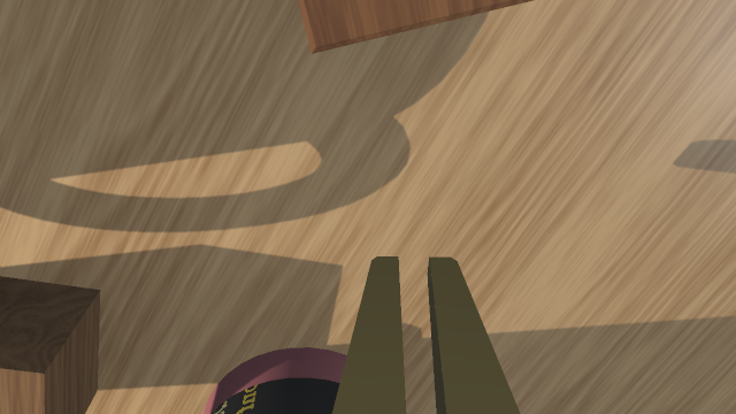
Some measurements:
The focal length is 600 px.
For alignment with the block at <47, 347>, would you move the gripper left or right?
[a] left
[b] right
[a] left

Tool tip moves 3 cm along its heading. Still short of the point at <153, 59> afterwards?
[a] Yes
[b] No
[a] Yes

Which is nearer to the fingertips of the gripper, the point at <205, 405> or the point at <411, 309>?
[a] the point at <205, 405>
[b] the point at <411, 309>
[b] the point at <411, 309>

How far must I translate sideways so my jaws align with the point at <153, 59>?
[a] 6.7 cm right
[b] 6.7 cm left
[b] 6.7 cm left

